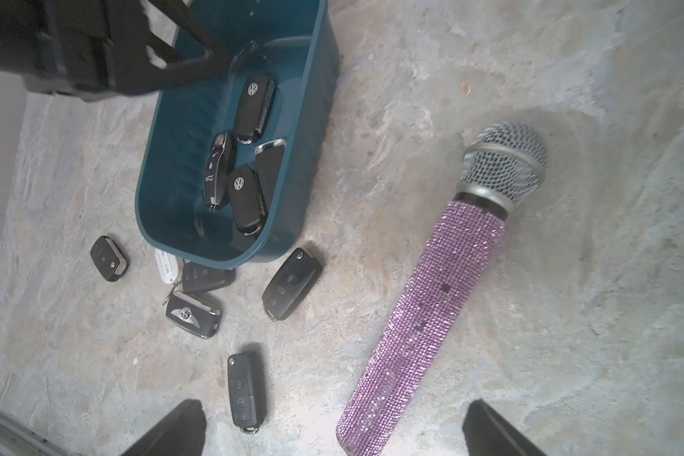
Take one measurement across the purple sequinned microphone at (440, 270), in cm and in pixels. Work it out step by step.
Physical size ≈ 23.6 cm
Opposite edges: (339, 442), (527, 125)
Apparent size = sqrt((527 - 339)^2 + (442 - 125)^2) = 369 px
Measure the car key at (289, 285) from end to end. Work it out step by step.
Physical size ≈ 6.9 cm
Opposite edges: (268, 315), (311, 256)
Apparent size = sqrt((311 - 268)^2 + (315 - 256)^2) = 73 px
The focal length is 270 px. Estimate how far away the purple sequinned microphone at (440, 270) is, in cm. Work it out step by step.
Depth = focal length * physical size / apparent size = 270 * 23.6 / 369 = 17.3 cm
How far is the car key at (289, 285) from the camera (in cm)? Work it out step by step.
Depth = focal length * physical size / apparent size = 270 * 6.9 / 73 = 25.5 cm
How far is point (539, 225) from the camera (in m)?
0.196
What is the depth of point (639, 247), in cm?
17.5
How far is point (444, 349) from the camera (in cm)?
21.2
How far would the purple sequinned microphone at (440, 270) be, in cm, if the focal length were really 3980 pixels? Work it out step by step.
Depth = focal length * physical size / apparent size = 3980 * 23.6 / 369 = 254.5 cm
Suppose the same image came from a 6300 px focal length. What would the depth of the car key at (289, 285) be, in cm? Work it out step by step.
Depth = focal length * physical size / apparent size = 6300 * 6.9 / 73 = 595.5 cm
